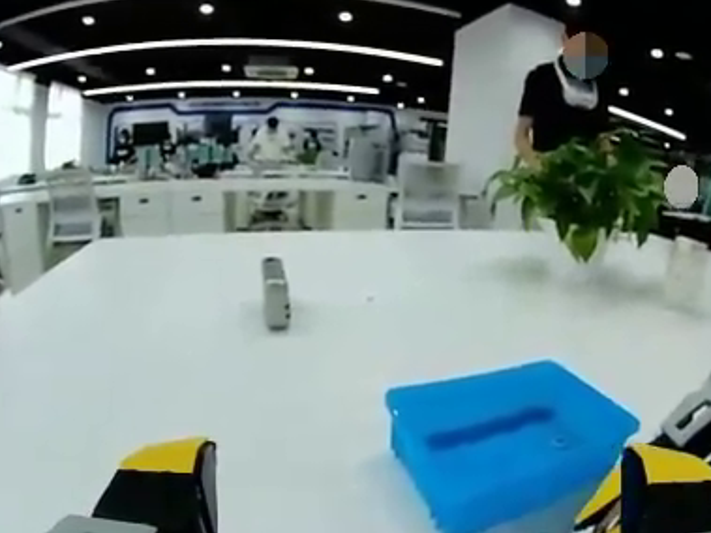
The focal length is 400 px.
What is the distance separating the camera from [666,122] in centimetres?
341.9

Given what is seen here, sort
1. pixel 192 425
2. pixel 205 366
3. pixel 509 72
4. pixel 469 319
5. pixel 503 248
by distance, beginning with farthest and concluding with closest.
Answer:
pixel 509 72
pixel 503 248
pixel 469 319
pixel 205 366
pixel 192 425

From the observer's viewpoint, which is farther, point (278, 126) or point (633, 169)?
point (278, 126)

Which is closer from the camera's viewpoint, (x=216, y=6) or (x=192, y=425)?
(x=192, y=425)

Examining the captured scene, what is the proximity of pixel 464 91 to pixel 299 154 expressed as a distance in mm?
2605

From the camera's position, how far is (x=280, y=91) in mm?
5112

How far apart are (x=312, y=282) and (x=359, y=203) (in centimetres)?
214.9

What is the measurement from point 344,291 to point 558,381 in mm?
411

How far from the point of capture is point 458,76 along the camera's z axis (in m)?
3.563

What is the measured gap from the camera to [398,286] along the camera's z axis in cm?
70.7

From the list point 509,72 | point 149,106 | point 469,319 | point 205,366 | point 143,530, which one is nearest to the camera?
point 143,530

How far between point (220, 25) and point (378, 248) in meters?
4.430

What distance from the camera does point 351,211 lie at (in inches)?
110.67

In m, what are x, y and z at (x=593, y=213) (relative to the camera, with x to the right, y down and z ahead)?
(0.441, -0.100, 0.638)

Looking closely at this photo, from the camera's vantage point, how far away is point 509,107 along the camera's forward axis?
2834mm

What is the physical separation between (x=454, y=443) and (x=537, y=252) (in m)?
0.841

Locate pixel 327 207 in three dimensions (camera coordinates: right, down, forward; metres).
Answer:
(-0.214, -0.434, 2.919)

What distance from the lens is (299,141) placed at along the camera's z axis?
5.278 metres

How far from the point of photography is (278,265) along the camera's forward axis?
560 mm

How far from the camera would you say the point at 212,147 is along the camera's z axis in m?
5.147

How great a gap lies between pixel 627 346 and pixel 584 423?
10.18 inches

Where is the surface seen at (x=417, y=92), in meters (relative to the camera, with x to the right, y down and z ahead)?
(0.793, -2.397, 5.046)

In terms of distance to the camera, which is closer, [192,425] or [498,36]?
[192,425]
